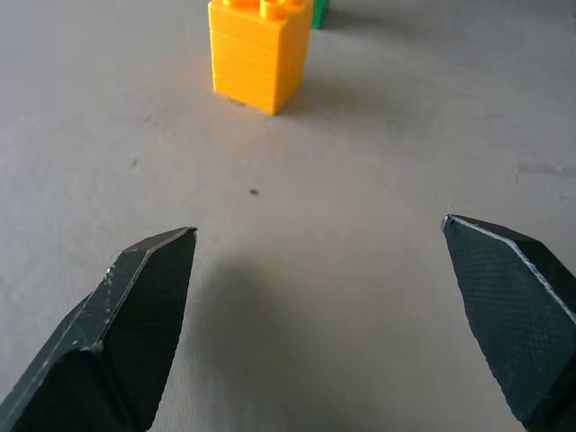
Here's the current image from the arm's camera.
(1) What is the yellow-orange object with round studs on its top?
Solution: It appears to be a plastic toy building block.
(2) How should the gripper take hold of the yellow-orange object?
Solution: The gripper should align its jaws with two opposite flat sides and close gently before lifting.
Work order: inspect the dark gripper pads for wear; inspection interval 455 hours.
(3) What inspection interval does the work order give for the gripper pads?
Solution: The work order gives an inspection interval of 455 hours.
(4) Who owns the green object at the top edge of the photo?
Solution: The photo does not show who owns the green object, so its owner cannot be determined.
(5) Guess how far point x=278, y=124 is from the lens. In inches, please. Round it. Answer in JSON.
Solution: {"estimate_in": 6}
